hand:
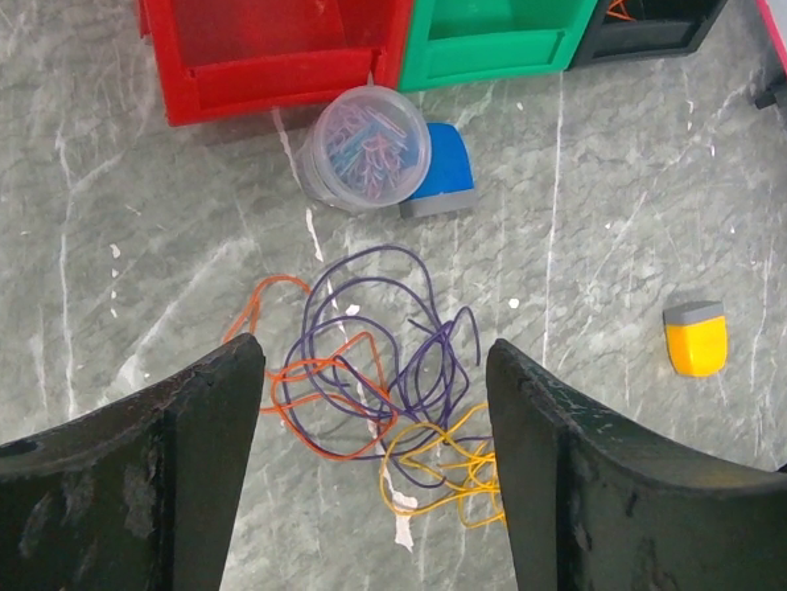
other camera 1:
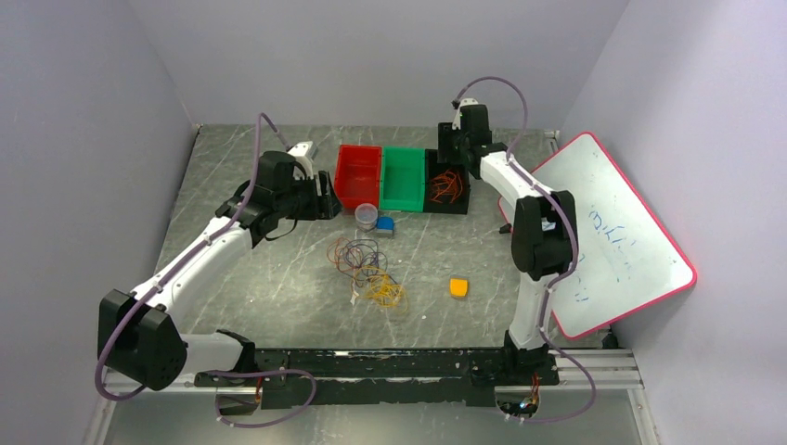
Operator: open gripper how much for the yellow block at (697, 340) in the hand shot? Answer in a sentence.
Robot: It's about 0.047 m across.
